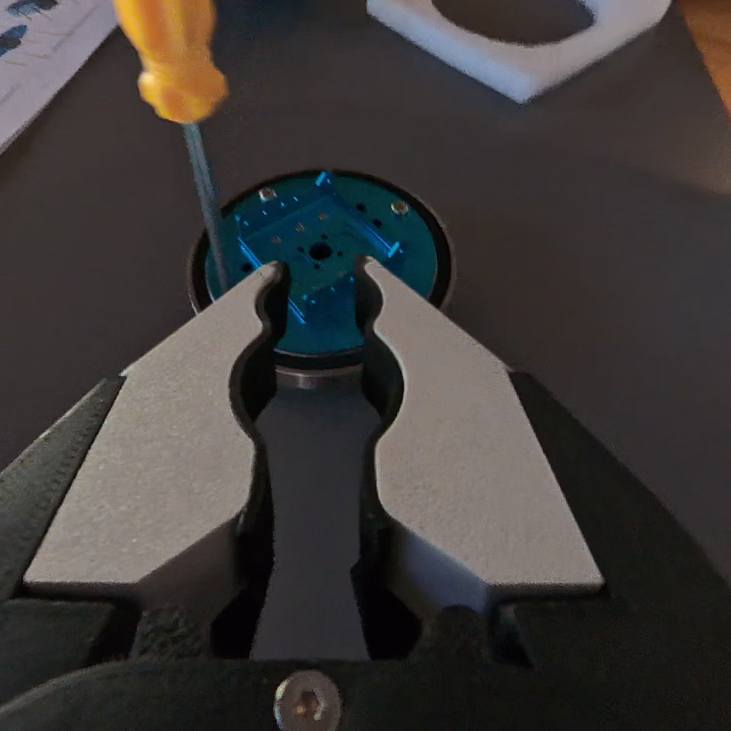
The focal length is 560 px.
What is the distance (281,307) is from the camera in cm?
12.7

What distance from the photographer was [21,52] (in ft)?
0.935

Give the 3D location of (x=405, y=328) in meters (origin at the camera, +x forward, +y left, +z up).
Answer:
(0.107, -0.007, 0.008)

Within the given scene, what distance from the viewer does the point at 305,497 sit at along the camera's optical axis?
0.173 m

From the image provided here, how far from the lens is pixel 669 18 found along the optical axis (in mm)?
307

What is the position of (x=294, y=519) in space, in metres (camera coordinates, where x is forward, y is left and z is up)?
(0.170, 0.022, -0.045)

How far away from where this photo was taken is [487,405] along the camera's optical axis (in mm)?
91

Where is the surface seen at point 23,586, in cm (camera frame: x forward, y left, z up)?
(6.4, 3.9, -2.5)

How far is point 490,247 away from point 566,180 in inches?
2.10

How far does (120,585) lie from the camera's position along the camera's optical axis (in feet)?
0.212

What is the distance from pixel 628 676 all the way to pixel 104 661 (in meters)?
0.054

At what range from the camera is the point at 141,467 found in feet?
0.255

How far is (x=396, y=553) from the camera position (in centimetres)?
7.3

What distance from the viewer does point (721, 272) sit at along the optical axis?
22.0cm
